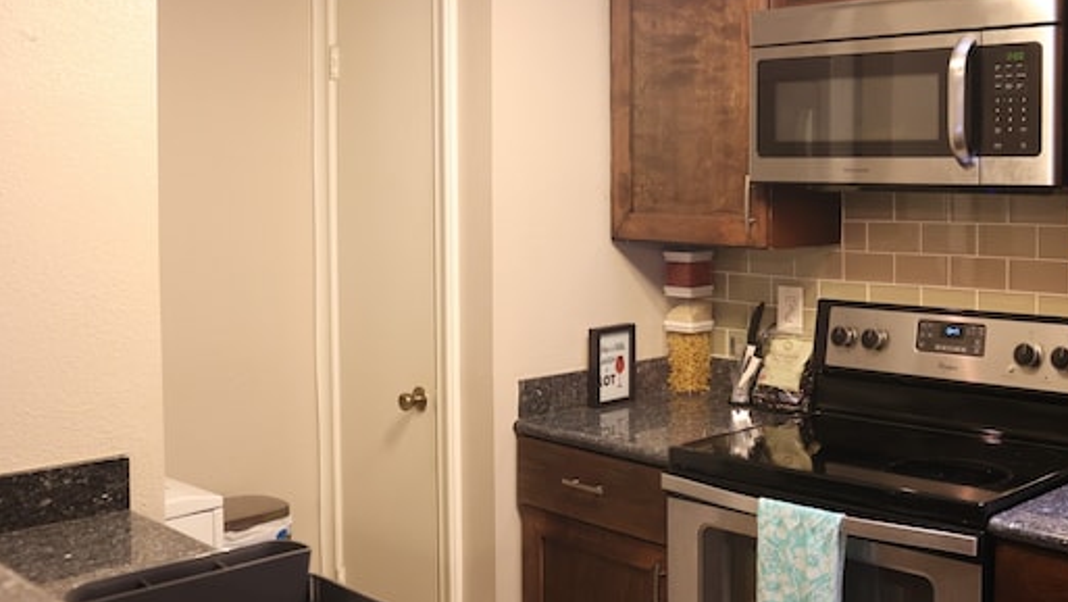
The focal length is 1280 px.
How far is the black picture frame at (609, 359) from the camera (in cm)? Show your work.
Opposite edges: (611, 325), (611, 404)
True size ≈ 19.8 cm
Size in pixels = 404 - 325 = 79 px
Distance from the camera = focal length · true size / size in pixels = 1280 · 19.8 / 79 = 320.8 cm
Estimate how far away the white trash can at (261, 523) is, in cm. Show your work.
Opposite edges: (223, 520), (292, 520)
True size ≈ 17.1 cm
Size in pixels = 292 - 223 = 69 px
Distance from the camera = focal length · true size / size in pixels = 1280 · 17.1 / 69 = 317.2 cm
